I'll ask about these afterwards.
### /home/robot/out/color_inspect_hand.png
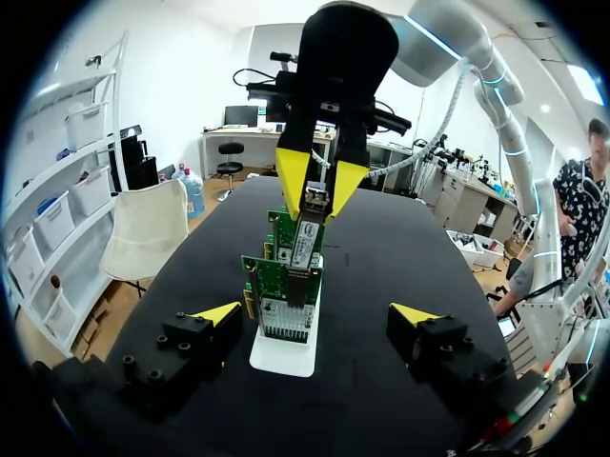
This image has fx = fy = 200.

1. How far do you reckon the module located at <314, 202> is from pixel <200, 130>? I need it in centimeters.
roughly 293.3 centimetres
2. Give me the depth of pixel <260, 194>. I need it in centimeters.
roughly 59.9 centimetres
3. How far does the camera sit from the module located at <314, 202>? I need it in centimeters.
roughly 13.7 centimetres
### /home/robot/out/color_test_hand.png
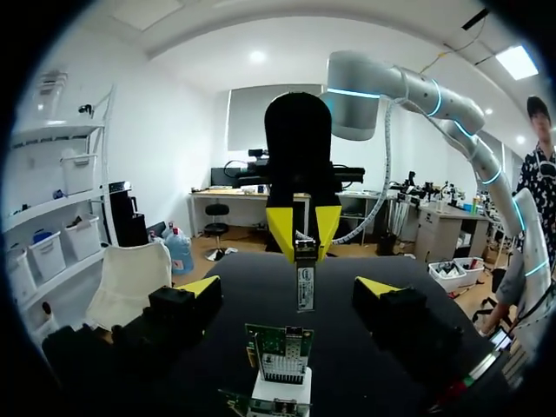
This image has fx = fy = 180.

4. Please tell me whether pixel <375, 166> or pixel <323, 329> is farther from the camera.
pixel <375, 166>
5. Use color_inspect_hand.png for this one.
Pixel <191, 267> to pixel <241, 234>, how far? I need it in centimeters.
roughly 13.6 centimetres
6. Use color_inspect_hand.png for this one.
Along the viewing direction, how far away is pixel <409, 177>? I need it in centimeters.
roughly 256.0 centimetres
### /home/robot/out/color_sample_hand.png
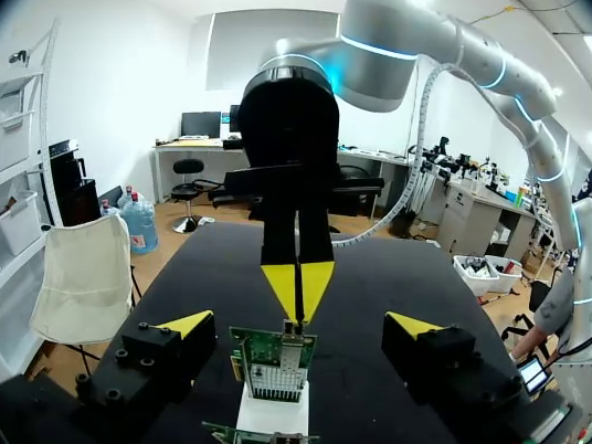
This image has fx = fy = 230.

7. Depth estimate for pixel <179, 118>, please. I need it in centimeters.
roughly 266.0 centimetres
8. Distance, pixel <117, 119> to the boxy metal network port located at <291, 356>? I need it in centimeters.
roughly 251.9 centimetres
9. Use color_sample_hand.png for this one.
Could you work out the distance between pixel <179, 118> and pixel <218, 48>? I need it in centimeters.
roughly 110.7 centimetres
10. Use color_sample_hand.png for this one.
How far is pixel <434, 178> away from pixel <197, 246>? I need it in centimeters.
roughly 236.7 centimetres
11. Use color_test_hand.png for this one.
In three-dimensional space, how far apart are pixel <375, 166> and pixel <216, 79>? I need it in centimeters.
roughly 296.0 centimetres
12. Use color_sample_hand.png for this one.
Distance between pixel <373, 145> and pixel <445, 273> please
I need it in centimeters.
roughly 253.5 centimetres
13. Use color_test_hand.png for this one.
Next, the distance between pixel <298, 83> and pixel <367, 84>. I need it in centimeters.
roughly 304.5 centimetres
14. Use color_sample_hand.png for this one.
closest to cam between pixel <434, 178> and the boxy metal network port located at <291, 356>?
the boxy metal network port located at <291, 356>
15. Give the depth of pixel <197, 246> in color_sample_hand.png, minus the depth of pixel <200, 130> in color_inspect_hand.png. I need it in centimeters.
-168.7 centimetres
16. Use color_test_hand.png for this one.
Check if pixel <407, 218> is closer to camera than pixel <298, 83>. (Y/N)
Y
